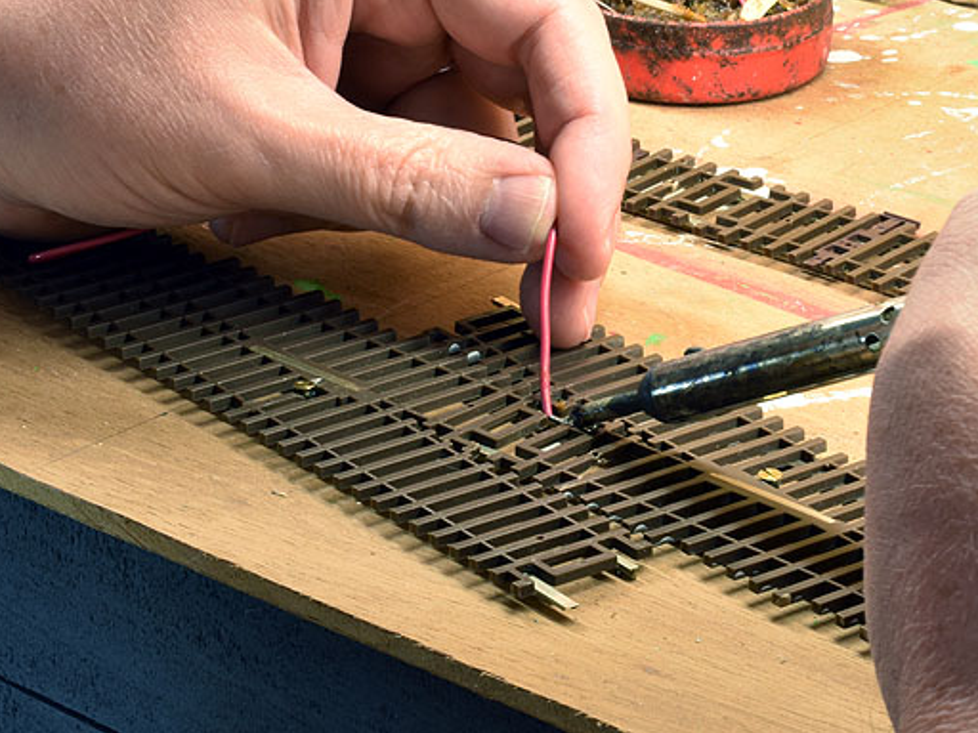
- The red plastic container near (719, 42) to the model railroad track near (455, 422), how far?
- roughly 0.177 m
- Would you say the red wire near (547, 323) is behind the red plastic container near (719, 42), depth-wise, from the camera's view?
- no
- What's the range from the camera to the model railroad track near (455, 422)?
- roughly 0.583 m
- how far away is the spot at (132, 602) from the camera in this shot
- roughly 0.593 m
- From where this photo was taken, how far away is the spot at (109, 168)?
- roughly 0.617 m
